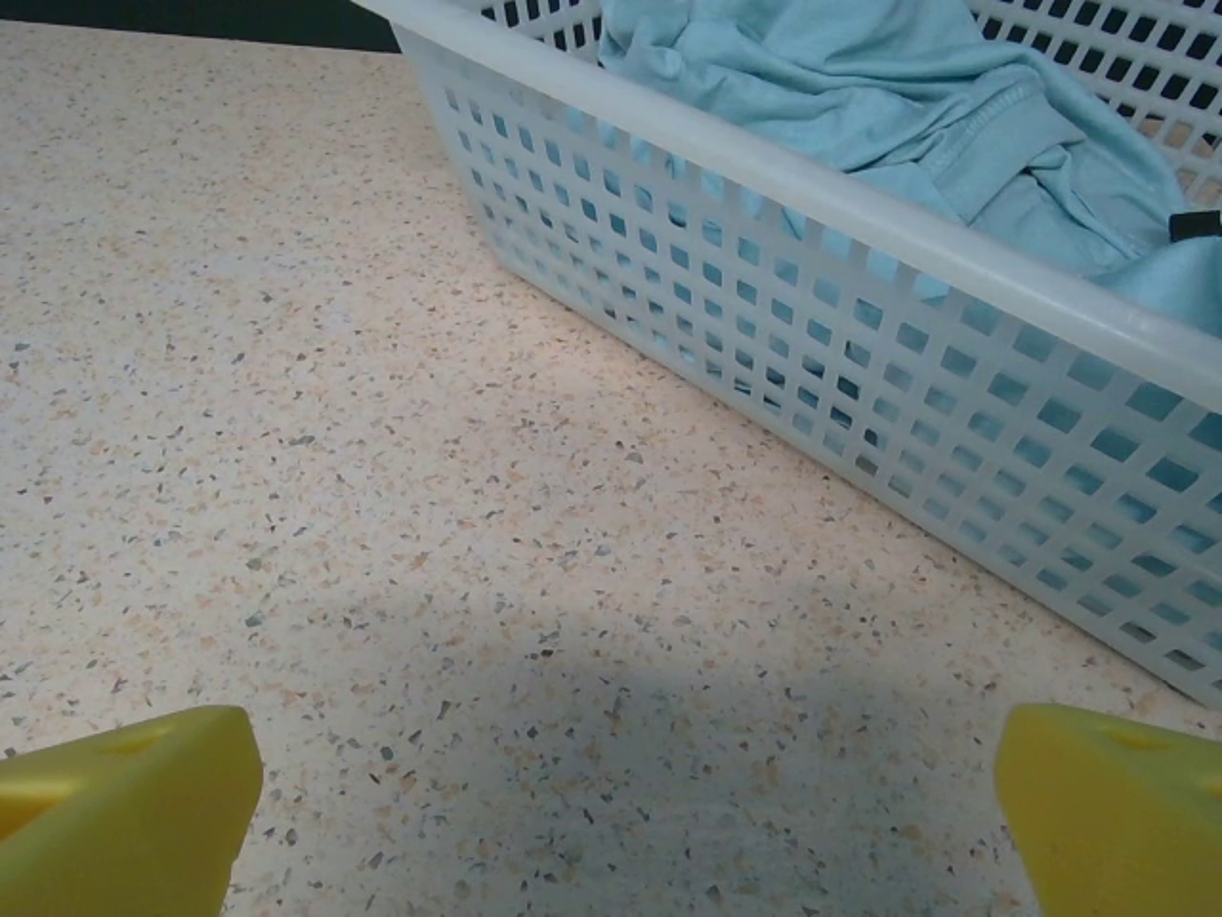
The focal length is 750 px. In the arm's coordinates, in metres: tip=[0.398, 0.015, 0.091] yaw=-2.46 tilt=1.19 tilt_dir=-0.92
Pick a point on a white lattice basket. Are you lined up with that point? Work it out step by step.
White lattice basket: at (802, 287)
Going straight down, the gripper lands at: (597, 894)
Offset right in the image ≈ 0.038 m
Offset up in the image ≈ 0.098 m
Image right, in the arm's axes = (cos(yaw), sin(yaw)) = (cos(-2.46), sin(-2.46)) = (-0.777, -0.630)
Image up, in the arm's axes = (-sin(yaw), cos(yaw)) = (0.630, -0.777)
Move = offset right × image right + offset up × image up = 0.038 × (-0.777, -0.630) + 0.098 × (0.630, -0.777) = (0.032, -0.100) m
New position = tip + move = (0.398, 0.015) + (0.032, -0.100) = (0.430, -0.085) m
Distance to move = √(0.032² + (-0.100)²) = 0.105 m
Lined up (within 0.02 m)? 0.105 ≥ 0.02, so no
